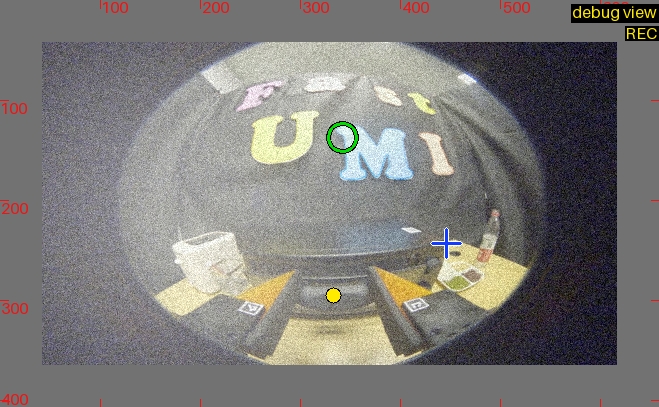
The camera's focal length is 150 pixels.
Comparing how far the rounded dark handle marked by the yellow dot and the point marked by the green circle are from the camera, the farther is the point marked by the green circle.
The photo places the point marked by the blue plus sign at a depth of 7.1 inches.
